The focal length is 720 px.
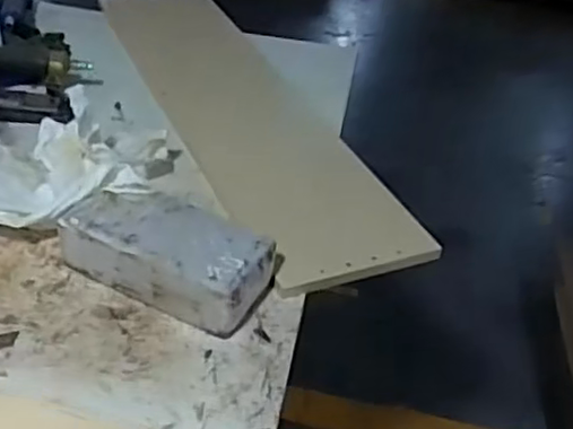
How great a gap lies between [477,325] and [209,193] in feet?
4.301

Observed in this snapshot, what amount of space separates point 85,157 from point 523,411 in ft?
4.745

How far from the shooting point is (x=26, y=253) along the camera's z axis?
0.778 m

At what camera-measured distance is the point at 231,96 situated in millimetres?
1113

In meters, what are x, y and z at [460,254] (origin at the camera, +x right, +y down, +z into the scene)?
(0.500, 0.115, 2.101)

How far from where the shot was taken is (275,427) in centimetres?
62.7

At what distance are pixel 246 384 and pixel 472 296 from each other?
1.500 metres

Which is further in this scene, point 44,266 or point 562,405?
point 562,405

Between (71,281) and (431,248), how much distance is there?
39.8 cm

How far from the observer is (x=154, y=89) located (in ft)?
3.730

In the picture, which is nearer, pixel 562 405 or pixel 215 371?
pixel 215 371

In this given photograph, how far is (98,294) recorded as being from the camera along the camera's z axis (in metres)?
0.736

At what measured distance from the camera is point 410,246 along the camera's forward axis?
2.723ft

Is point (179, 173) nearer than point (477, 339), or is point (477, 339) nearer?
point (179, 173)

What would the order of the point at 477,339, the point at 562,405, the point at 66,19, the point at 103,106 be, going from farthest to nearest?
1. the point at 477,339
2. the point at 562,405
3. the point at 66,19
4. the point at 103,106

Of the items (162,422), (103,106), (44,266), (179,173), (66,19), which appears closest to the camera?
(162,422)

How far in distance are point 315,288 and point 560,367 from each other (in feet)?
4.390

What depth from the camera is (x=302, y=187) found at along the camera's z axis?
96.4cm

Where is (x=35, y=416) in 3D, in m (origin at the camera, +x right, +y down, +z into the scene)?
(-0.137, 0.111, 0.392)

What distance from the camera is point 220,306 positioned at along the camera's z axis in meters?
0.680

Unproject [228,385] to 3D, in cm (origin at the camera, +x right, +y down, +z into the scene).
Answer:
(-5.3, 15.6, 65.9)

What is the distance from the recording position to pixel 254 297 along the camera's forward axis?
0.725 m

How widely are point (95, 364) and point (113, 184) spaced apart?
8.02 inches
